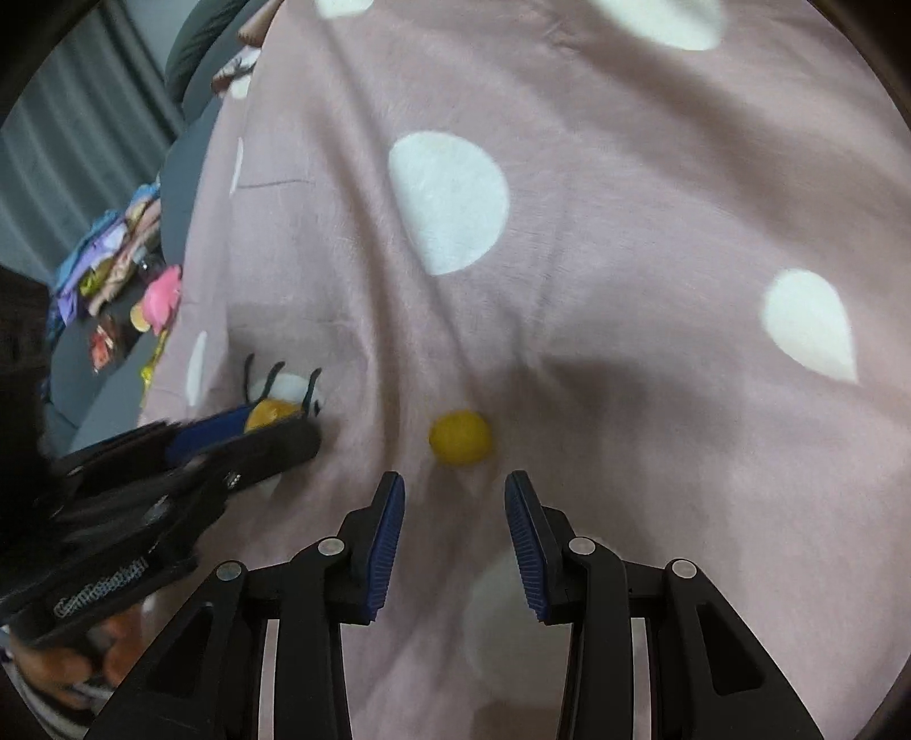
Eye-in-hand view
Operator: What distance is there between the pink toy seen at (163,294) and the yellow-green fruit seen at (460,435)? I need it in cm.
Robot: 61.7 cm
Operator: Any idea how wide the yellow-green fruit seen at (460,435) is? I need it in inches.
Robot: 1.0 in
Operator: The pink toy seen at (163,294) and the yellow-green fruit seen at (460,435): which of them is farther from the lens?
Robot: the pink toy
